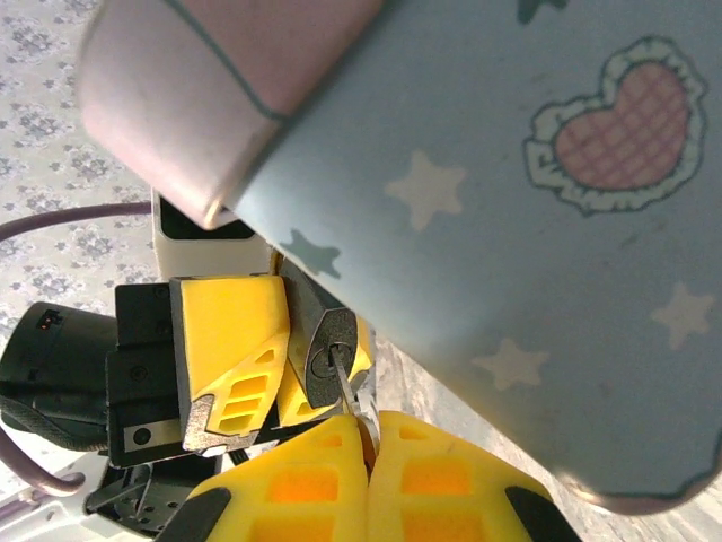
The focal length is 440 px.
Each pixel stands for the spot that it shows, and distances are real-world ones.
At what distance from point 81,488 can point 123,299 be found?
19.4cm

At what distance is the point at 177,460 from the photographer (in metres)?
0.257

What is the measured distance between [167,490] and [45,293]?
21.51 inches

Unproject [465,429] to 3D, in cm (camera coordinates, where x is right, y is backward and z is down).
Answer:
(7.6, -32.3, 11.6)

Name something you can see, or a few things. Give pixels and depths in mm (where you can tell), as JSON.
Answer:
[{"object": "tin", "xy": [507, 169], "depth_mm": 44}, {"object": "thin metal key", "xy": [351, 395]}]

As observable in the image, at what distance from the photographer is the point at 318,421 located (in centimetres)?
17.4

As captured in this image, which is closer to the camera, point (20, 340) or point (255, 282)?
point (255, 282)

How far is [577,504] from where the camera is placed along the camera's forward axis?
7.62 inches

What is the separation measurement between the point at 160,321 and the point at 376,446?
4.97 inches

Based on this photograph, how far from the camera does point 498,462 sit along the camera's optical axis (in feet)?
0.230

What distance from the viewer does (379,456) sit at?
7.2 cm

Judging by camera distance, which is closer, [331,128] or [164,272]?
[331,128]

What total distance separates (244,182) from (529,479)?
5.8cm

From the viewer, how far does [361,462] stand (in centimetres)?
7.1

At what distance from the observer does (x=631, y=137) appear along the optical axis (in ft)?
0.141

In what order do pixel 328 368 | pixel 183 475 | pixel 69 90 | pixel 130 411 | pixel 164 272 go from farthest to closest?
pixel 69 90 → pixel 183 475 → pixel 164 272 → pixel 130 411 → pixel 328 368

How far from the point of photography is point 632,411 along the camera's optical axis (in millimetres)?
48

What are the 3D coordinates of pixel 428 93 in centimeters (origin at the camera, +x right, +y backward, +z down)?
(0.6, -4.3, -1.8)
